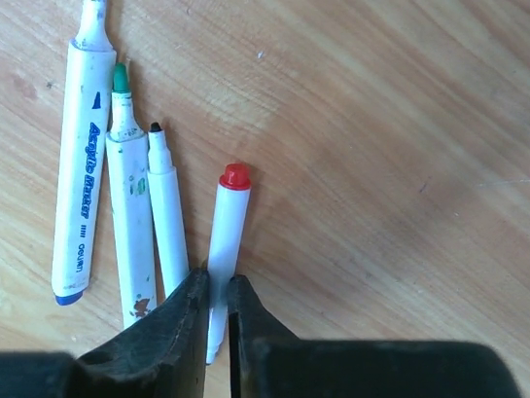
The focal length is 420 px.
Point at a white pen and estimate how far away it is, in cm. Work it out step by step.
Position in the image: (91, 54)
Edge pixels: (60, 150), (103, 154)
Size in pixels = √((103 − 60)² + (154 − 150)²) = 43 px
Physical size ≈ 1.2 cm
Depth = focal length × physical size / size in pixels = 420 × 1.2 / 43 = 11.7 cm
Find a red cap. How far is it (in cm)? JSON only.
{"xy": [234, 179], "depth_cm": 12.4}
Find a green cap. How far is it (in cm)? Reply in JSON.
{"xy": [120, 72], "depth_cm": 11.4}
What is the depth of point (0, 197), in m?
0.15
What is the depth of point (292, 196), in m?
0.13
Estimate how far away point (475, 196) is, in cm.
12.4
